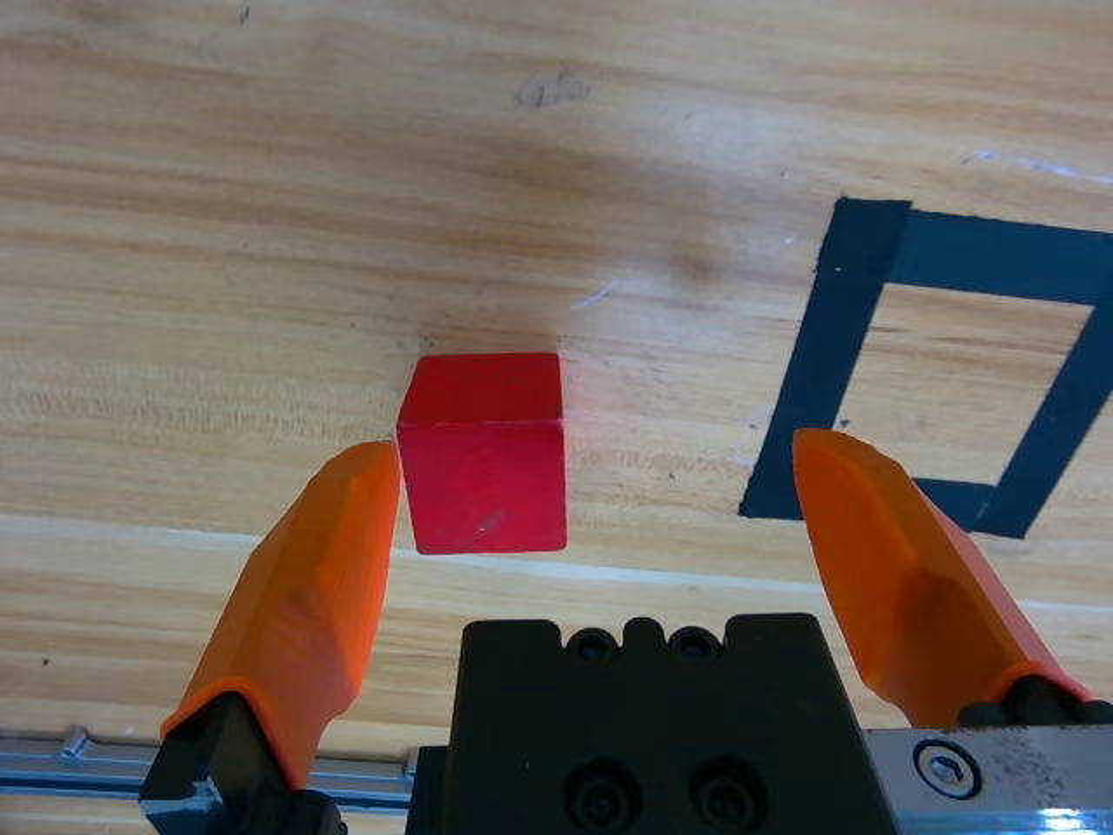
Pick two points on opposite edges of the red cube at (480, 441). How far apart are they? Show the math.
True size ≈ 5.3 cm
Opposite edges: (476, 356), (486, 551)
Size in the image = √((486 - 476)² + (551 - 356)²) = 195 px
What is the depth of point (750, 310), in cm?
19.1
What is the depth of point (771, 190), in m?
0.17
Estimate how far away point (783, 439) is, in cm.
21.2
